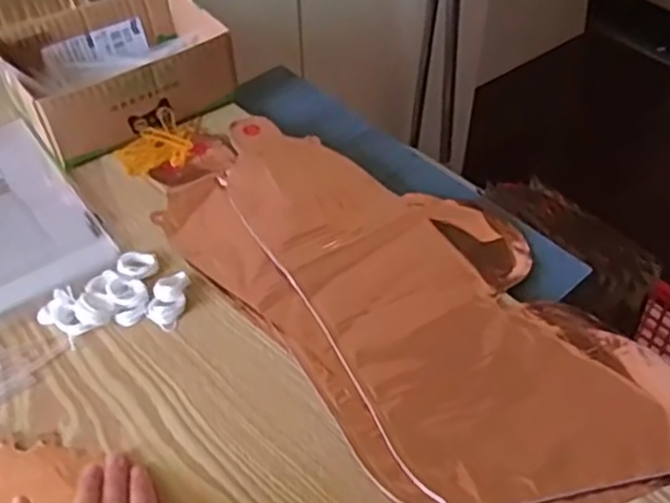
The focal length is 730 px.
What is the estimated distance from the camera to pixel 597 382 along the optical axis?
0.49m

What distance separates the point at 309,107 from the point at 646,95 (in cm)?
167.0

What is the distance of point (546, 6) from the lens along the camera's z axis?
2.26 m

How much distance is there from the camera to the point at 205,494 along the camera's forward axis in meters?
0.44

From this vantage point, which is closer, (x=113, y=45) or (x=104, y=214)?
(x=104, y=214)

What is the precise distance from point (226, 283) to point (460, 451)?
0.22 metres

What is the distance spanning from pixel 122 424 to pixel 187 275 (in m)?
0.13

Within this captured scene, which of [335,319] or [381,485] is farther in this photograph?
[335,319]

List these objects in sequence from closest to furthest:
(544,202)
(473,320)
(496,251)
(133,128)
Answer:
1. (473,320)
2. (496,251)
3. (133,128)
4. (544,202)

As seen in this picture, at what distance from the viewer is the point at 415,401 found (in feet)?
1.57

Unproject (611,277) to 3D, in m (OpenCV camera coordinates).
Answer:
(0.324, 0.031, 0.838)

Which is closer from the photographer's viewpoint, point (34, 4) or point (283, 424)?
point (283, 424)

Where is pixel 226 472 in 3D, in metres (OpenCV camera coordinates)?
(-0.068, 0.139, 0.453)

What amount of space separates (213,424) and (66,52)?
41.8 centimetres

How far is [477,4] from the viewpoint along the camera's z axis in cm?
139.3

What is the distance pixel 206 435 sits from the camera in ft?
1.54

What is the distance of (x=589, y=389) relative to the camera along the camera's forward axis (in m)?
0.49

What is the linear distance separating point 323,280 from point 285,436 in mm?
129

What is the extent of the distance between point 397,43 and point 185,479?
100.1cm

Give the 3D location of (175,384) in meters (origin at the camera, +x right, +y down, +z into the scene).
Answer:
(-0.109, 0.091, 0.498)

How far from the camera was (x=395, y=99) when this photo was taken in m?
1.35

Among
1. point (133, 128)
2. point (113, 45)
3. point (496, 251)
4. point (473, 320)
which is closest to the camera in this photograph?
point (473, 320)

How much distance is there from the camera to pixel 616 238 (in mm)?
854
